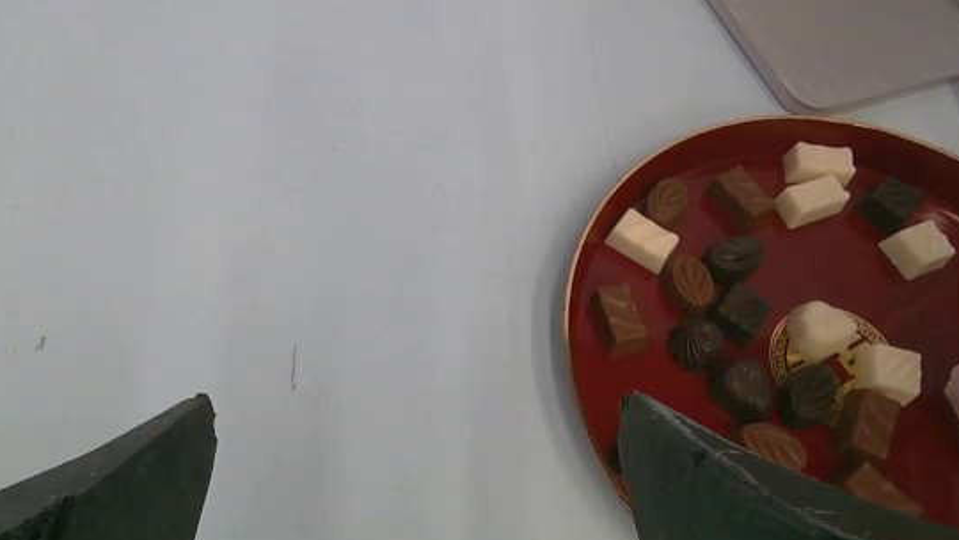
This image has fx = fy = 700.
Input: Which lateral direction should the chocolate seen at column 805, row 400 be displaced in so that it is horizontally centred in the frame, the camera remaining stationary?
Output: left
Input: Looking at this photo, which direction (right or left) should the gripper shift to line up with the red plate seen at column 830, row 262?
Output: right
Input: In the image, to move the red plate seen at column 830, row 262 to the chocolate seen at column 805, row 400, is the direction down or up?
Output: down
